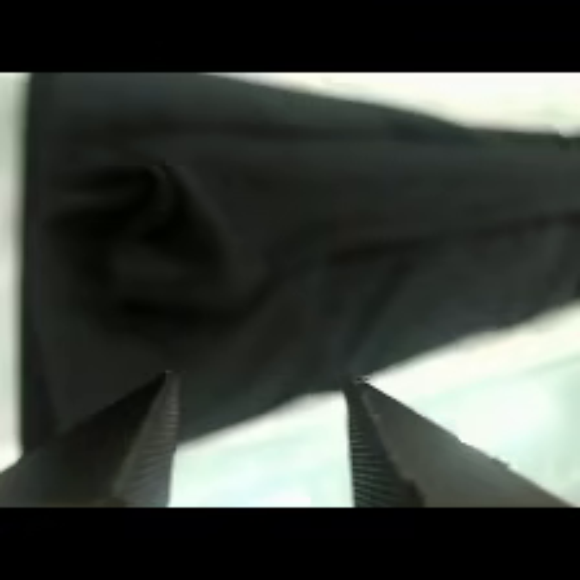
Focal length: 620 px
nearer the camera, the point at <198, 141> or the point at <488, 402> = point at <198, 141>
less depth (the point at <513, 319> vs the point at <203, 464>) = point at <203, 464>
depth of the point at <55, 278> (cm) = 22.6
straight-line distance the point at <203, 464> to the point at <304, 211> (cm) = 12.9
lens-to-point at <304, 211> distance (cm) = 30.4
depth to the point at <361, 146> (cm) = 32.7
spatial distance the point at <55, 278> to the point at <513, 319> (cm) = 35.6
